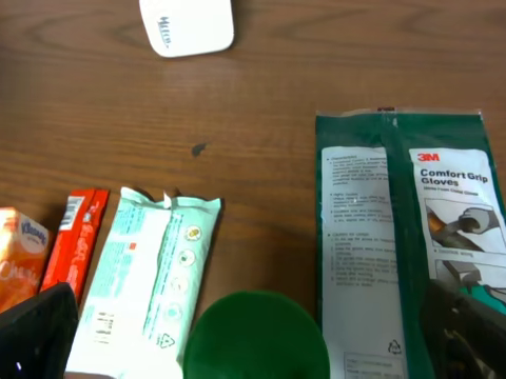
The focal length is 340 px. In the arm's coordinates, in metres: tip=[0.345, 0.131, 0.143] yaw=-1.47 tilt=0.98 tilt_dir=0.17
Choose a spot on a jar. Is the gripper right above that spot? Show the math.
Jar: at (257, 342)
Where the gripper would land: (259, 343)
Offset right in the image ≈ -0.001 m
Offset up in the image ≈ 0.000 m
Image right, in the arm's axes = (cos(yaw), sin(yaw)) = (cos(-1.47), sin(-1.47)) = (0.101, -0.995)
Image up, in the arm's axes = (-sin(yaw), cos(yaw)) = (0.995, 0.101)
Move = offset right × image right + offset up × image up = -0.001 × (0.101, -0.995) + 0.000 × (0.995, 0.101) = (0.000, 0.001) m
New position = tip + move = (0.345, 0.131) + (0.000, 0.001) = (0.345, 0.132) m
Length of the move = √(0.000² + 0.001²) = 0.001 m
Lined up (within 0.02 m)? 0.001 < 0.02, so yes
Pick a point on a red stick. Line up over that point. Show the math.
Red stick: at (79, 247)
Where the gripper would land: (259, 343)
Offset right in the image ≈ -0.144 m
Offset up in the image ≈ 0.077 m
Image right, in the arm's axes = (cos(yaw), sin(yaw)) = (cos(-1.47), sin(-1.47)) = (0.101, -0.995)
Image up, in the arm's axes = (-sin(yaw), cos(yaw)) = (0.995, 0.101)
Move = offset right × image right + offset up × image up = -0.144 × (0.101, -0.995) + 0.077 × (0.995, 0.101) = (0.062, 0.151) m
New position = tip + move = (0.345, 0.131) + (0.062, 0.151) = (0.407, 0.282) m
Length of the move = √(0.062² + 0.151²) = 0.163 m
Lined up before moving (within 0.02 m)? 0.163 ≥ 0.02, so no
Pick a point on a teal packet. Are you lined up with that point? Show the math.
Teal packet: at (147, 278)
Where the gripper would land: (259, 343)
Offset right in the image ≈ -0.081 m
Offset up in the image ≈ 0.048 m
Image right, in the arm's axes = (cos(yaw), sin(yaw)) = (cos(-1.47), sin(-1.47)) = (0.101, -0.995)
Image up, in the arm's axes = (-sin(yaw), cos(yaw)) = (0.995, 0.101)
Move = offset right × image right + offset up × image up = -0.081 × (0.101, -0.995) + 0.048 × (0.995, 0.101) = (0.040, 0.085) m
New position = tip + move = (0.345, 0.131) + (0.040, 0.085) = (0.385, 0.216) m
Length of the move = √(0.040² + 0.085²) = 0.094 m
Lined up (within 0.02 m)? 0.094 ≥ 0.02, so no
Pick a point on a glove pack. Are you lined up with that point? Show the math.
Glove pack: at (405, 242)
Where the gripper would land: (259, 343)
Offset right in the image ≈ 0.098 m
Offset up in the image ≈ 0.071 m
Image right, in the arm's axes = (cos(yaw), sin(yaw)) = (cos(-1.47), sin(-1.47)) = (0.101, -0.995)
Image up, in the arm's axes = (-sin(yaw), cos(yaw)) = (0.995, 0.101)
Move = offset right × image right + offset up × image up = 0.098 × (0.101, -0.995) + 0.071 × (0.995, 0.101) = (0.081, -0.090) m
New position = tip + move = (0.345, 0.131) + (0.081, -0.090) = (0.426, 0.041) m
Length of the move = √(0.081² + (-0.090)²) = 0.121 m
Lined up (within 0.02 m)? 0.121 ≥ 0.02, so no
